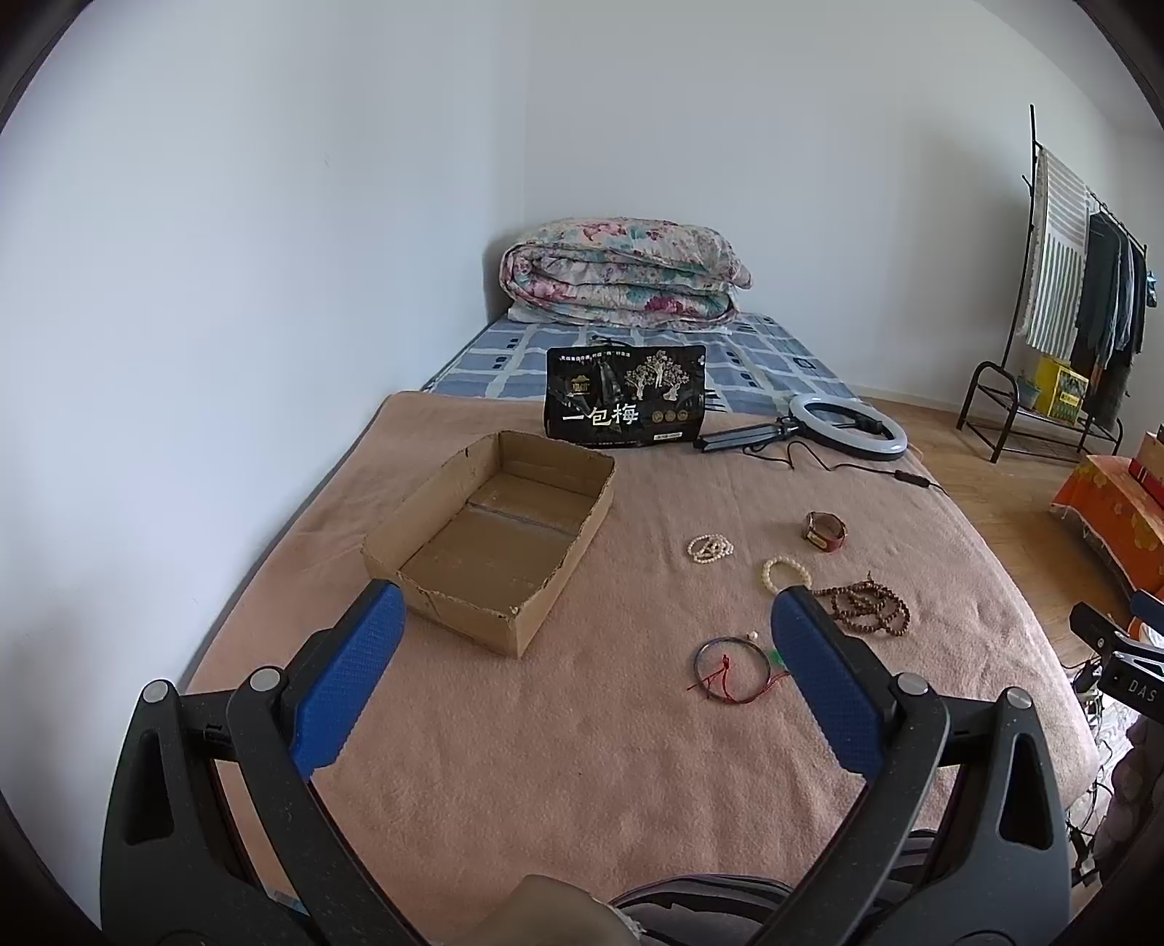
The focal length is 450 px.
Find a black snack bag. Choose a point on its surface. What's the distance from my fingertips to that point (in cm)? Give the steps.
Where the fingertips would meet: pixel (583, 575), depth ≈ 13.1 cm
Black snack bag: pixel (626, 404), depth ≈ 63.5 cm
Forward = object depth - fingertip depth = 63.5 - 13.1 = 50.4 cm
Right of the fingertips ≈ 6.1 cm
Down from the fingertips ≈ -11.1 cm
Straight-line distance = √(forward² + right² + down²) = √(50.4² + 6.1² + (-11.1)²) = 52.0 cm
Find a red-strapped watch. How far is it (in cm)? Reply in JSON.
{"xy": [824, 530], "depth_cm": 49.7}
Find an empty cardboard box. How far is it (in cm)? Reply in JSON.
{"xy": [503, 528], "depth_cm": 48.4}
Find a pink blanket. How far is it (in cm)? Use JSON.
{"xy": [583, 728], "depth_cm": 29.6}
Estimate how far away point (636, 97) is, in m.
1.266
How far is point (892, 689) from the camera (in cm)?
6.4
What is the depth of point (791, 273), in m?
1.580
